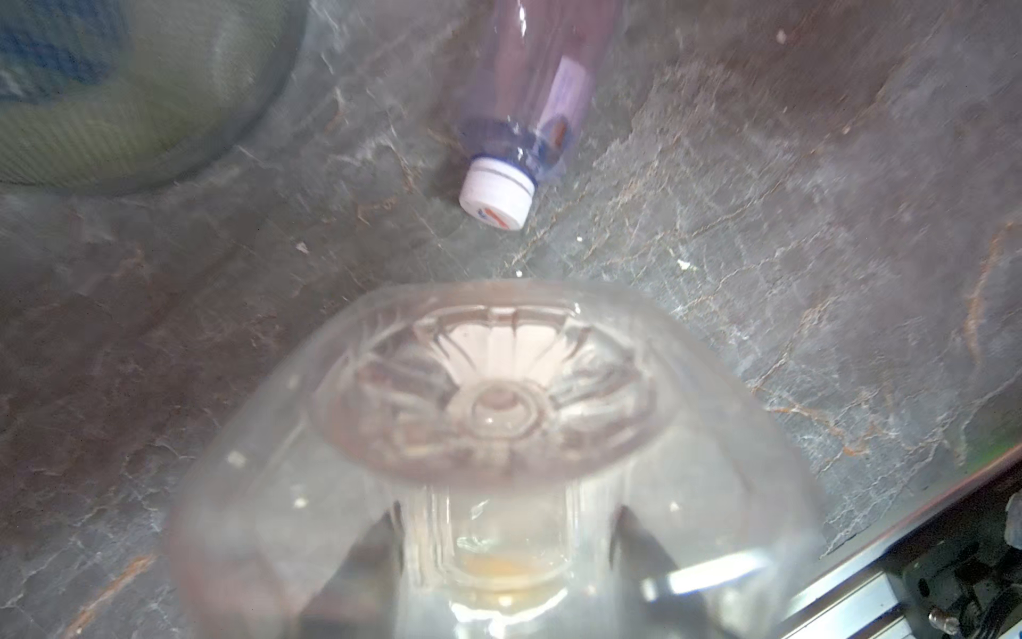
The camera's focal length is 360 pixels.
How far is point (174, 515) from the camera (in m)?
0.180
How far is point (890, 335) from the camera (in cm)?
21.9
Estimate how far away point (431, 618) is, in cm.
10.4
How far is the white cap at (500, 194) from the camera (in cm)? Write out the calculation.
Physical size ≈ 3.1 cm
Opposite edges: (463, 182), (531, 204)
Apparent size = √((531 - 463)² + (204 - 182)²) = 71 px
Distance from the camera = focal length · physical size / apparent size = 360 · 3.1 / 71 = 15.7 cm
